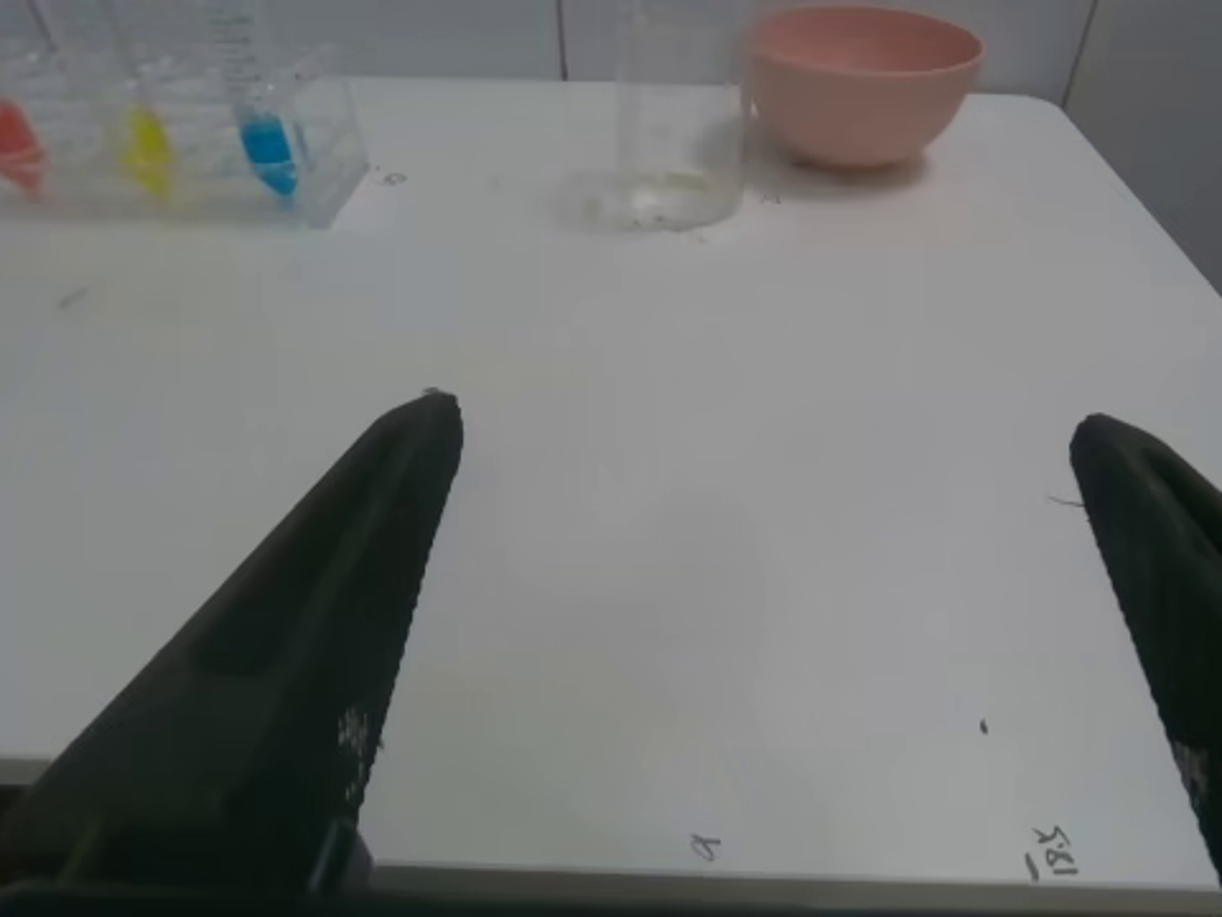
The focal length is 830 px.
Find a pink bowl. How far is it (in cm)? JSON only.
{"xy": [874, 52], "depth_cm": 56.3}
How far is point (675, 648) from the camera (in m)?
0.26
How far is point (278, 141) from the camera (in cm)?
44.1
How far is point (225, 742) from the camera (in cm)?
6.8
